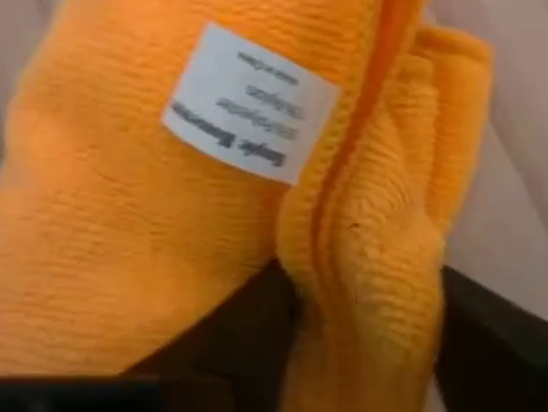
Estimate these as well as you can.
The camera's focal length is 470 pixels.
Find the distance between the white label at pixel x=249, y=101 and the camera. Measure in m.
It's about 0.088 metres away.
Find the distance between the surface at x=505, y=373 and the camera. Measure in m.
Somewhere near 0.065 metres.
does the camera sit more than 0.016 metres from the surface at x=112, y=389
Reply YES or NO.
YES
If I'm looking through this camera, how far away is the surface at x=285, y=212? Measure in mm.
Approximately 89 millimetres.
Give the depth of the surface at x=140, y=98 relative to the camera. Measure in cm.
9.1 centimetres or so.
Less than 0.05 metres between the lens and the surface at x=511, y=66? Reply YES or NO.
NO
